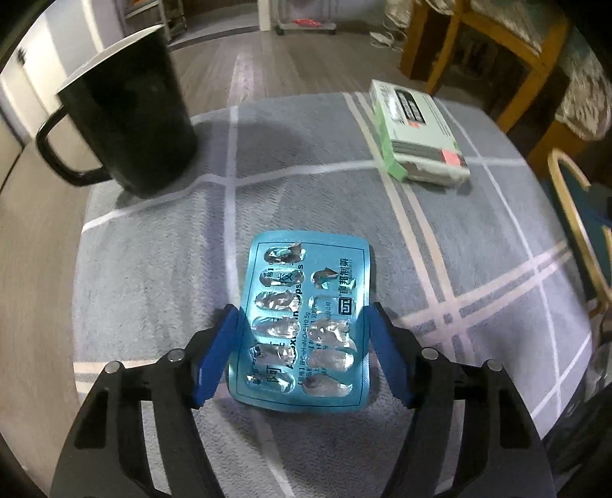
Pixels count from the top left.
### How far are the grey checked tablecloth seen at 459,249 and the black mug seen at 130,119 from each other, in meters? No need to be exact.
0.23 meters

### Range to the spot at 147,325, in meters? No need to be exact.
0.11 meters

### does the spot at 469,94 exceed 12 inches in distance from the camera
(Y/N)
Y

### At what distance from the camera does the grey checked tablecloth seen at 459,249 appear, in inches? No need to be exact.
6 inches

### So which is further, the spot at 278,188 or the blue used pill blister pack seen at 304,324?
the spot at 278,188

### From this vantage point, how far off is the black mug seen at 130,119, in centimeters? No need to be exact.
9 centimeters

